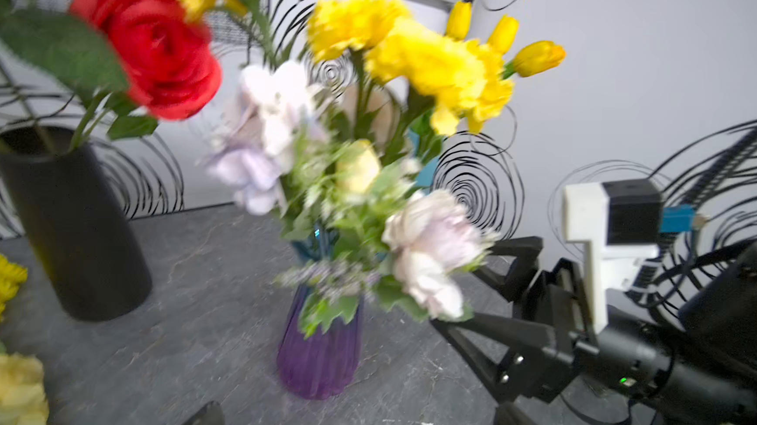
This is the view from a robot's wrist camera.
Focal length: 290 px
- Would an arrow drawn from the gripper pointing away from the black vase aim to the left or right?
(A) right
(B) left
- A
- Should a centred tool travel towards or away from the right side of the frame to grab the black vase?
(A) away from
(B) towards
- A
